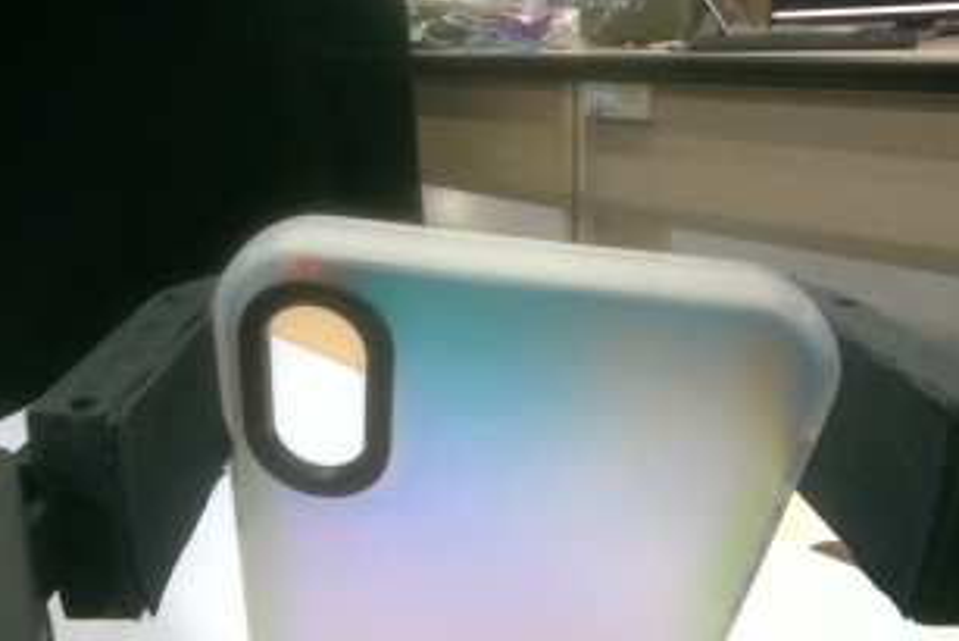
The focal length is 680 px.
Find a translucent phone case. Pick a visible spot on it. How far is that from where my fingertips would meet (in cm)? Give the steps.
Where the fingertips would meet: at (487, 319), depth ≈ 11.2 cm
Translucent phone case: at (523, 439), depth ≈ 8.2 cm
Forward = object depth - fingertip depth = 8.2 - 11.2 = -3.0 cm
Right of the fingertips ≈ 0.2 cm
Down from the fingertips ≈ 1.2 cm
Distance = √(forward² + right² + down²) = √((-3.0)² + 0.2² + 1.2²) = 3.2 cm
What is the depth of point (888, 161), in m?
1.350
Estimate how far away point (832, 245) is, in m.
1.479
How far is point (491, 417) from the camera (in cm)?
8.1
